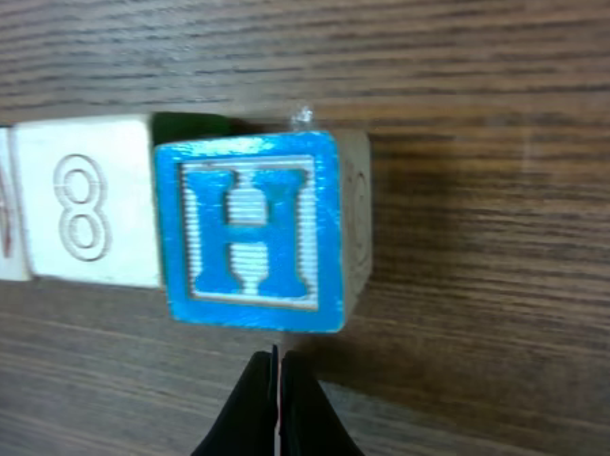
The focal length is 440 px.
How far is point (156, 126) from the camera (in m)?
0.071
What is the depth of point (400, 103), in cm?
8.3
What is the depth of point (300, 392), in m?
0.071
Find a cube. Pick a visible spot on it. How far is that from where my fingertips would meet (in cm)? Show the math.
Where the fingertips would meet: pixel (277, 371), depth ≈ 9.5 cm
Cube: pixel (262, 193), depth ≈ 6.3 cm
Ahead = object depth - fingertip depth = 6.3 - 9.5 = -3.2 cm
Right of the fingertips ≈ -0.2 cm
Down from the fingertips ≈ -3.7 cm
Distance = √(ahead² + right² + down²) = √((-3.2)² + (-0.2)² + (-3.7)²) = 4.9 cm
